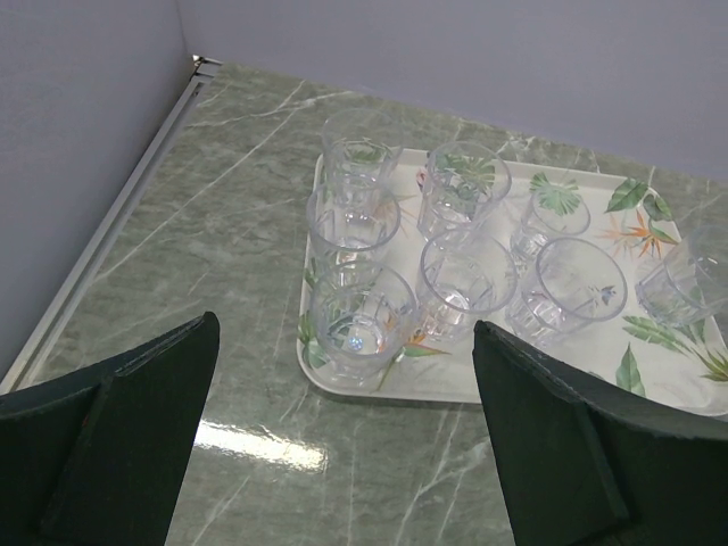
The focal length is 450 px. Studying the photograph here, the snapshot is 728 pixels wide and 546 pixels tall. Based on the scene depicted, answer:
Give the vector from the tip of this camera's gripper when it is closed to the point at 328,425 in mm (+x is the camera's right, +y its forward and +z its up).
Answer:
(-24, 241, -114)

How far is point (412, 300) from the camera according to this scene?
44.9 centimetres

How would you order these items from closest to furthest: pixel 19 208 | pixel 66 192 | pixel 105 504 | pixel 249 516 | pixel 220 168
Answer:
pixel 105 504
pixel 249 516
pixel 19 208
pixel 66 192
pixel 220 168

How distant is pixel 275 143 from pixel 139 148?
0.551ft

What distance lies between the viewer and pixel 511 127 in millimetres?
627

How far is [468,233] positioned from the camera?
50.7 centimetres

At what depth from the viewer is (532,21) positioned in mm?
511

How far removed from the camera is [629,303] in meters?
0.492

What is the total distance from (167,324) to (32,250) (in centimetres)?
14.1

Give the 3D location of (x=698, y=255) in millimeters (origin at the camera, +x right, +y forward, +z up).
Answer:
(415, 543, 25)

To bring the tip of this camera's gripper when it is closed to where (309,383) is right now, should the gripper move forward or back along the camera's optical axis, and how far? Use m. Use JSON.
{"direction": "forward", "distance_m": 0.257}

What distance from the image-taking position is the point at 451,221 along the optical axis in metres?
0.514

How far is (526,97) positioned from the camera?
1.936ft

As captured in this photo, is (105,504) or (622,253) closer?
(105,504)

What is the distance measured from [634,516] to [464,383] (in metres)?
0.368

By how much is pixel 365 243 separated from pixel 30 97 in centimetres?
32.7

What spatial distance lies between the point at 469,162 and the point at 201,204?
328 mm

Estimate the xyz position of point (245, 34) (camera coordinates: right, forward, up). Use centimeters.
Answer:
(-15.7, 59.2, 32.3)

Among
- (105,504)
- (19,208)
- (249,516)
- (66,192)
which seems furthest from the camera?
(66,192)

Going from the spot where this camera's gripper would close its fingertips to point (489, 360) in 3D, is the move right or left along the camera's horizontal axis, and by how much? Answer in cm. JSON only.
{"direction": "right", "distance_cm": 4.3}

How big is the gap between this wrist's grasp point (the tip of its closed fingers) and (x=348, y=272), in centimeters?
30.5

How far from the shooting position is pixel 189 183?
50.2 centimetres

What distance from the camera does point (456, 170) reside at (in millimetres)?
558

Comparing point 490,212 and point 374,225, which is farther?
point 490,212

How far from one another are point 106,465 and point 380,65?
602 millimetres

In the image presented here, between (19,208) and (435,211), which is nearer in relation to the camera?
(19,208)

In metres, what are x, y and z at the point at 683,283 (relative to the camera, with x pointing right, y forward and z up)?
(0.375, 0.515, -0.009)
